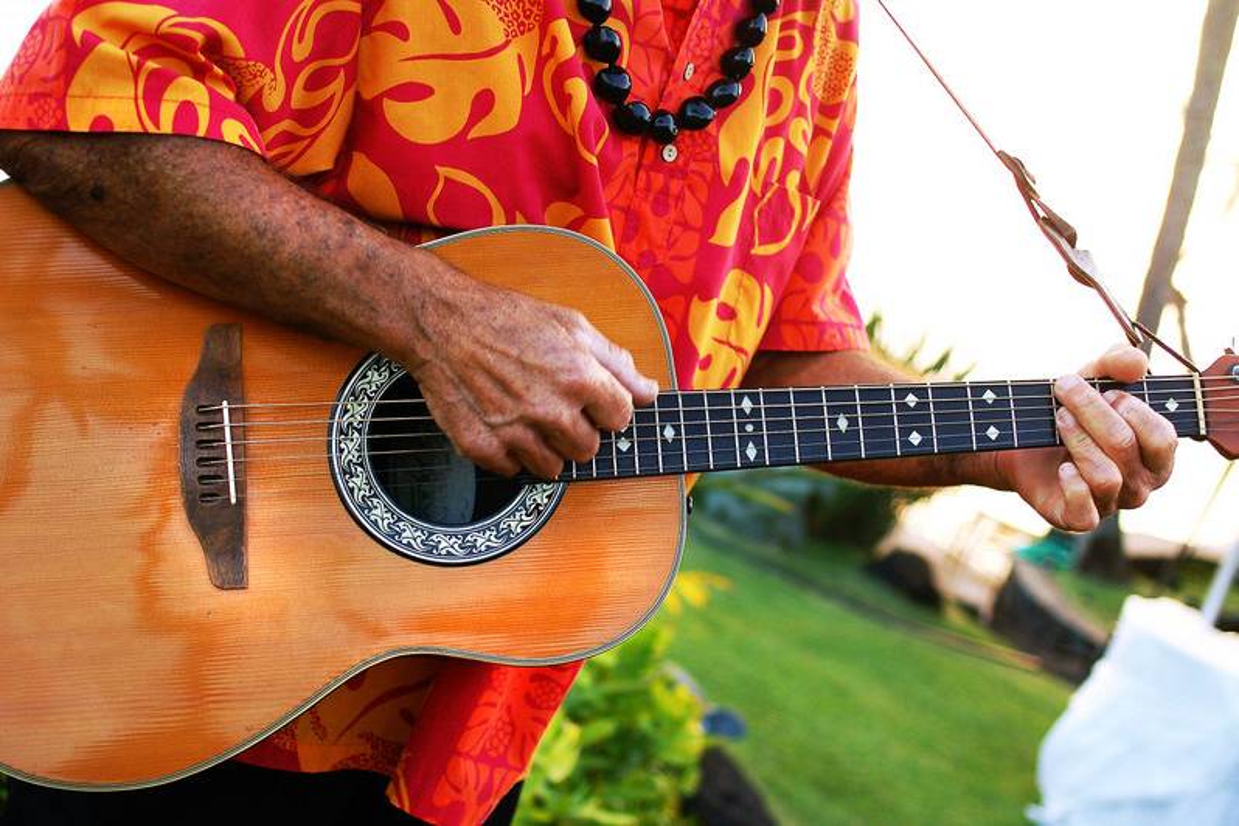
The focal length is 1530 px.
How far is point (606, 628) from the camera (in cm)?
101.8
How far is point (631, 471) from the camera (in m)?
1.01
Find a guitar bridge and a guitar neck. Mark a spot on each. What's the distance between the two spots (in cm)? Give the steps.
Guitar bridge: at (215, 455), depth ≈ 96.4 cm
Guitar neck: at (853, 426), depth ≈ 106.2 cm
Gap in the image plane ≈ 41.8 cm
Depth gap = 106.2 - 96.4 = 9.8 cm
Distance = sqrt(gap in the image plane^2 + depth gap^2) = sqrt(41.8^2 + 9.8^2) = 42.9 cm
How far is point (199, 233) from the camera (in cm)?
92.0
